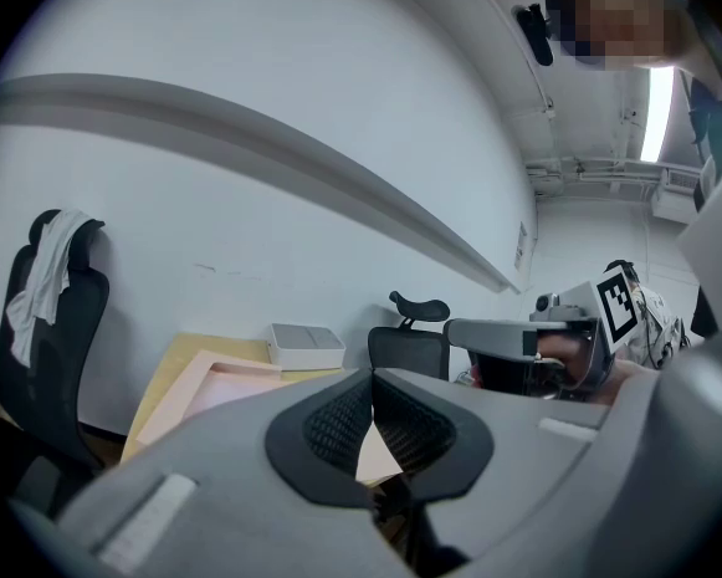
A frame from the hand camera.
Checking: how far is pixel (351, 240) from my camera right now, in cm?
~85.1 cm
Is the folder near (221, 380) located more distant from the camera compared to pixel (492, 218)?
no
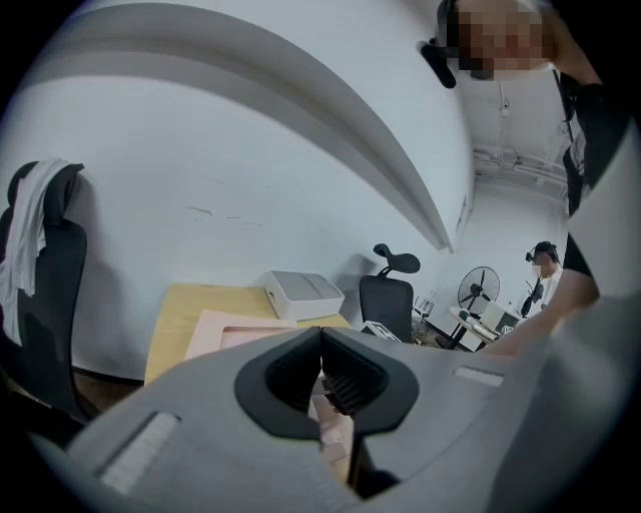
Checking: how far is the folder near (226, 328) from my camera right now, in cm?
~29.9 cm
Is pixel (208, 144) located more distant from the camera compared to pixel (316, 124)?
no
